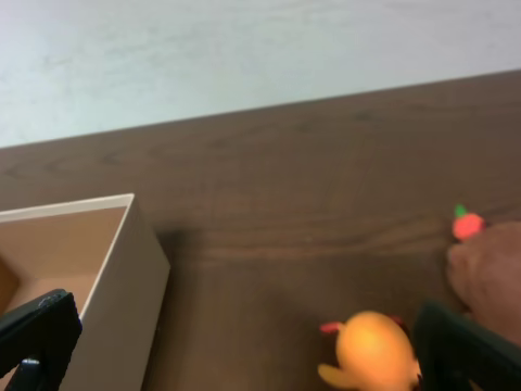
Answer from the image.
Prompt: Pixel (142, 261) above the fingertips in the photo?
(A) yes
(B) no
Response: (A)

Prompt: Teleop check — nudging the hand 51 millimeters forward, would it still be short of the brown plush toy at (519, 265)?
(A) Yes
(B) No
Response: (A)

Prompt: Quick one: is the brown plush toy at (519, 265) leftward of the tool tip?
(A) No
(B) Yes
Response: (A)

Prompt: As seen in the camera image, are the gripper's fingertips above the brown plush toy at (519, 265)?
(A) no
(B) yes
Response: (A)

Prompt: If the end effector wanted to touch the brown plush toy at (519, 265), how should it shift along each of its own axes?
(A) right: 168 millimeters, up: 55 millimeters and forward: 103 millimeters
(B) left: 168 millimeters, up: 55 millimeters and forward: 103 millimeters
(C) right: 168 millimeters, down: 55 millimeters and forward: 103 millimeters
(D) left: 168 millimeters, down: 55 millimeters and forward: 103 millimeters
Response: (C)

